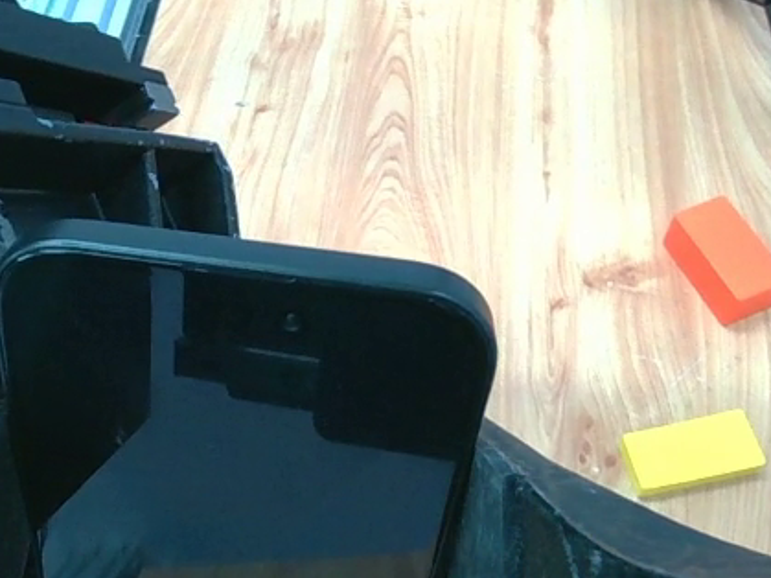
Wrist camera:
[request] What's the span of the yellow block at column 703, row 450 along its longest direction? A rough figure will do. Spell it out.
[reply] Five centimetres.
[request] Width of the yellow block at column 703, row 450 greater than 5 centimetres? Answer yes or no.
[reply] No.
[request] Depth comparison between the orange-red block at column 729, row 265 and the phone: which is farther?
[reply] The orange-red block.
[request] Quick question, how long is the orange-red block at column 729, row 265? A rough figure will do. Spell it out.
[reply] Five centimetres.
